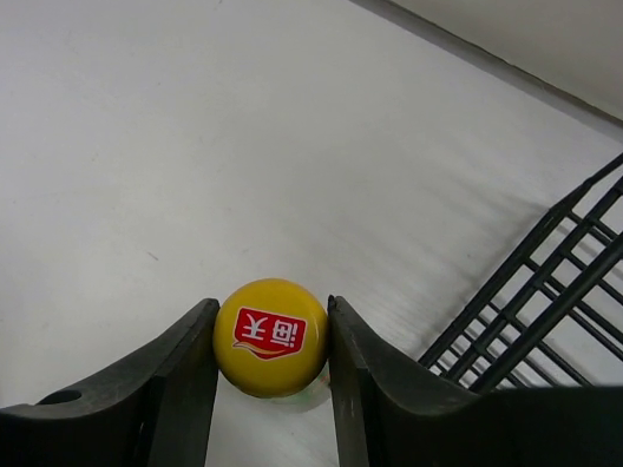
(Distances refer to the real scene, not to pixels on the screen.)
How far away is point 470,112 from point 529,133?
4.7 cm

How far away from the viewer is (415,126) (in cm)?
36.4

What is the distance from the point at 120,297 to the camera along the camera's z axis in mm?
317

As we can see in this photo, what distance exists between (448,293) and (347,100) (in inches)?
6.58

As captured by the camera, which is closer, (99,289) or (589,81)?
(99,289)

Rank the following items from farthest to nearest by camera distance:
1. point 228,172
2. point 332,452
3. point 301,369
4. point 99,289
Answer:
point 228,172 > point 99,289 > point 332,452 > point 301,369

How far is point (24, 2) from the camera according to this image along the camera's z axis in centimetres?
40.7

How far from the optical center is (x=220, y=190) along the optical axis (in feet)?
1.130

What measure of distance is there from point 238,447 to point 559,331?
222 millimetres

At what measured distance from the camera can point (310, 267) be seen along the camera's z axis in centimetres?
32.5

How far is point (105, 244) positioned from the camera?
1.083ft

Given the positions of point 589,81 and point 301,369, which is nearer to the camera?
point 301,369

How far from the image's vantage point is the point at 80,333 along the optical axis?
0.309 metres

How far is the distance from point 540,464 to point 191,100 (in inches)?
14.87

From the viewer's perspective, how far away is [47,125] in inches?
14.30

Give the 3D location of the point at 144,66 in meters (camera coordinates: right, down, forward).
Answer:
(-0.138, -0.138, 0.382)

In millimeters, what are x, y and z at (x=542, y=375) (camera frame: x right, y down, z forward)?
(147, 91, 298)

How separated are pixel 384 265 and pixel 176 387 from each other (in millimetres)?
252

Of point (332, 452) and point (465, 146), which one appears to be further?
point (465, 146)

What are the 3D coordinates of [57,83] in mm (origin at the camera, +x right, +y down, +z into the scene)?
(-210, -124, 377)

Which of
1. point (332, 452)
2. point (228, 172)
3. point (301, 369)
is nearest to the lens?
point (301, 369)

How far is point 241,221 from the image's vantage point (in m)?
0.337

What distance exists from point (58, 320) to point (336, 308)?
0.852ft
